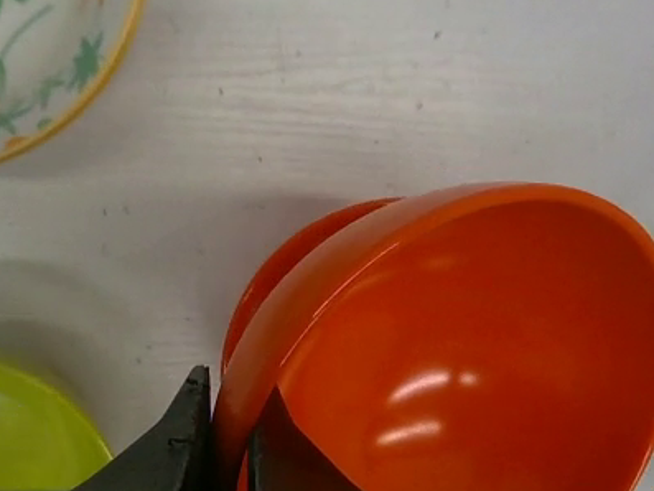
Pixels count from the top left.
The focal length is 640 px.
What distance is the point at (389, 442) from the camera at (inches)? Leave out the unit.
7
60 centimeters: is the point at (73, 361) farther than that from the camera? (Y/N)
N.
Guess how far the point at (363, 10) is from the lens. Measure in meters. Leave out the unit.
0.24
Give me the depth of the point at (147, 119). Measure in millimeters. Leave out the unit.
231
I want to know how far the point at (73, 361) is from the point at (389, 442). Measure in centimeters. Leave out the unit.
13
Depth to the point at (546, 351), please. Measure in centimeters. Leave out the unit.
16
